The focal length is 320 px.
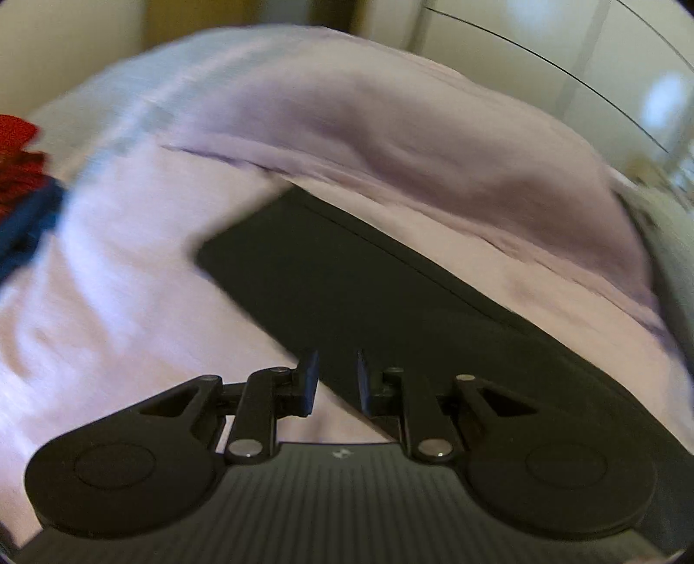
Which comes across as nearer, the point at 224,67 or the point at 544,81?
the point at 224,67

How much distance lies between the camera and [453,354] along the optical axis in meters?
0.244

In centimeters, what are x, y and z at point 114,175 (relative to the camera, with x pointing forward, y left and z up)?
(28.9, 25.2, 11.7)

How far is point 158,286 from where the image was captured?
23.9cm

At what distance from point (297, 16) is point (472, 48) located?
187.3cm

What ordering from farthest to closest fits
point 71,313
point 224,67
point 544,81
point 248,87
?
point 544,81 > point 224,67 > point 248,87 > point 71,313

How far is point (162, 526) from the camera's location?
0.036 m

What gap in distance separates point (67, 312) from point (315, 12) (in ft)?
10.341

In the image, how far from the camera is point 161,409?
0.249ft

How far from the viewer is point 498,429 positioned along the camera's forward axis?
0.063m

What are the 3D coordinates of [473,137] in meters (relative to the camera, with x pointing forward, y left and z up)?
(0.328, -0.156, 0.165)

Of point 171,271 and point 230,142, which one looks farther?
point 230,142

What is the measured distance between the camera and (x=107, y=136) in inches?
12.63

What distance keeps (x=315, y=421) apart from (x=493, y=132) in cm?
36.7

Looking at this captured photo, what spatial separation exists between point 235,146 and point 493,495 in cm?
37.6

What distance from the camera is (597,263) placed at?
342 millimetres

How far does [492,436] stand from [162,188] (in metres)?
0.343

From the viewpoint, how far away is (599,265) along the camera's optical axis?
34.2cm

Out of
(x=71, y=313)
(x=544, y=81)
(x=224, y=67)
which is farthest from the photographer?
(x=544, y=81)

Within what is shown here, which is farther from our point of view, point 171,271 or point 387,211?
point 387,211

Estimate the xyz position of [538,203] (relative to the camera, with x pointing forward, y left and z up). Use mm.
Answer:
(332, -241, 92)

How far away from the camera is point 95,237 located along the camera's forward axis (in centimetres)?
24.5

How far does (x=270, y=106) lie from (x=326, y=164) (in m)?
0.096
